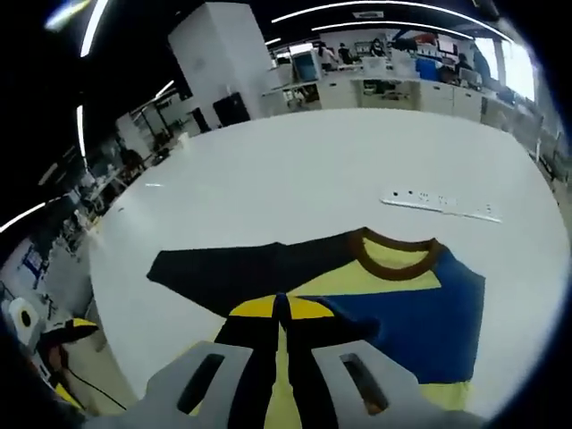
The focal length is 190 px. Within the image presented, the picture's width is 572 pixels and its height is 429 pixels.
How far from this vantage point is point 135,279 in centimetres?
37.3

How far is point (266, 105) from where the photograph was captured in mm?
2543

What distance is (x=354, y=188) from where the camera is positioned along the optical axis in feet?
1.187

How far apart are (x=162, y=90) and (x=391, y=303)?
664.3 cm

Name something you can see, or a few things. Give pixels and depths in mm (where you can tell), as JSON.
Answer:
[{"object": "dark sleeve", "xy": [242, 268], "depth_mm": 308}, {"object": "garment", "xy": [411, 312], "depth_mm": 170}, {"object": "thin pale strip", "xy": [438, 204], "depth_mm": 263}, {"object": "brown-edged collar", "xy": [397, 250], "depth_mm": 238}, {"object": "worktop", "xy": [313, 161], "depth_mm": 478}, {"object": "blue panel", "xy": [430, 322]}]

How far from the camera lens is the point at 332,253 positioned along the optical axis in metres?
0.276

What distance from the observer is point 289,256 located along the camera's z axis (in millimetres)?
297

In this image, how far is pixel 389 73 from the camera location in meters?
1.362

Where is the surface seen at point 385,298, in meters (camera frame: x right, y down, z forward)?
(0.132, 0.106, 0.198)

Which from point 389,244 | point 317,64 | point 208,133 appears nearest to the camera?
point 389,244

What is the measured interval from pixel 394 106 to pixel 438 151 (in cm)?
327.6

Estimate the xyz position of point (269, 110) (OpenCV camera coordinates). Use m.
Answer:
(-0.193, -1.619, 2.607)

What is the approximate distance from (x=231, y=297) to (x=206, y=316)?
56mm

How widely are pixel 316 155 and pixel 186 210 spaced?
40.9 centimetres

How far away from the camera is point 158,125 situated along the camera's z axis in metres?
4.639

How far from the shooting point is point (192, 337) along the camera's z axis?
235 millimetres

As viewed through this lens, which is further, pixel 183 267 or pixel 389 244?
pixel 183 267

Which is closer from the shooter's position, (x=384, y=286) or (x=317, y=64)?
(x=384, y=286)
